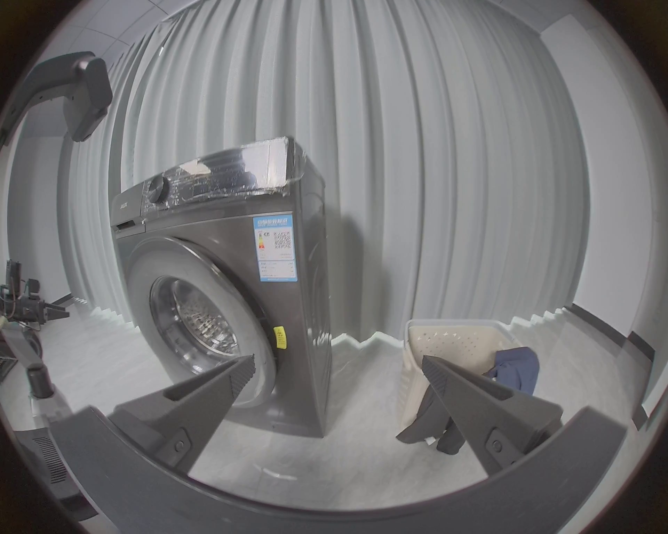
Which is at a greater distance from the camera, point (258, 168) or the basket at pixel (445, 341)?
The basket at pixel (445, 341) is more distant.
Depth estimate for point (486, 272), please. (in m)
Point (486, 272) sits about 0.859 m away.
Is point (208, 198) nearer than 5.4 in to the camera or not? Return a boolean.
False
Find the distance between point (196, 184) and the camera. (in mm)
The camera is 255 mm from point (196, 184).
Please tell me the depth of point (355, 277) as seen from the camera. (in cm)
The depth is 87.8 cm.
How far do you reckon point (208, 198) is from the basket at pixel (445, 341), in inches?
31.4 in or so.
